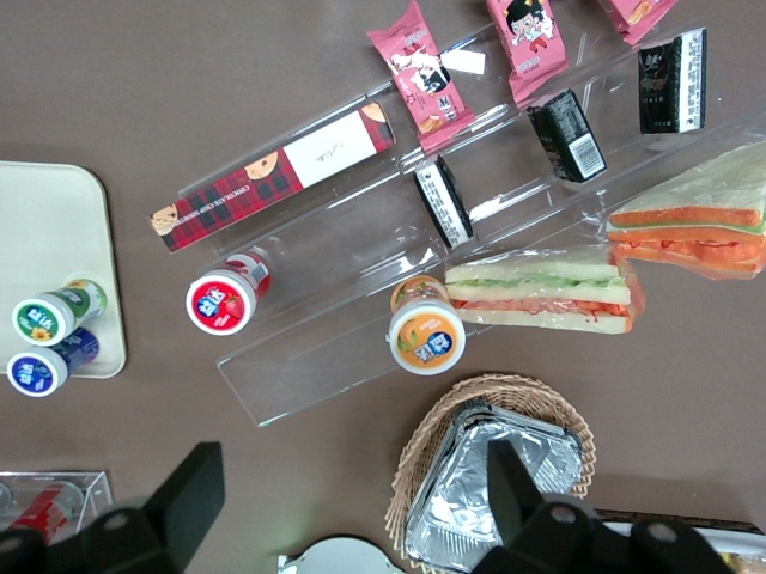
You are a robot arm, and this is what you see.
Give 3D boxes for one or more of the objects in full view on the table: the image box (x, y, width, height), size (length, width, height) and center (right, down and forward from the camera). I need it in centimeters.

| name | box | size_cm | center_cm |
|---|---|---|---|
| wicker basket | [385, 374, 211, 186] | [27.7, 17.9, 6.9] | [11.3, 20.1, 58.5] |

